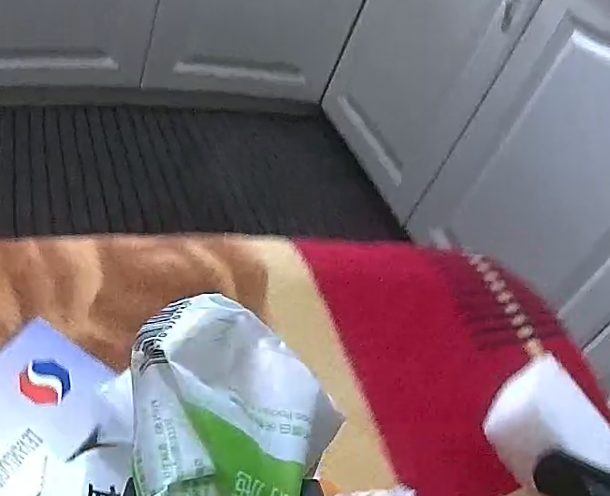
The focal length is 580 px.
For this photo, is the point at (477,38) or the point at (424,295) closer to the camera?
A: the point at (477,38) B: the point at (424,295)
B: the point at (424,295)
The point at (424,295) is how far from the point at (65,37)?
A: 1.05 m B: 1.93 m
A: 1.05 m
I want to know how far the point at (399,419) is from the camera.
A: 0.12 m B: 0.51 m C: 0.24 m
C: 0.24 m
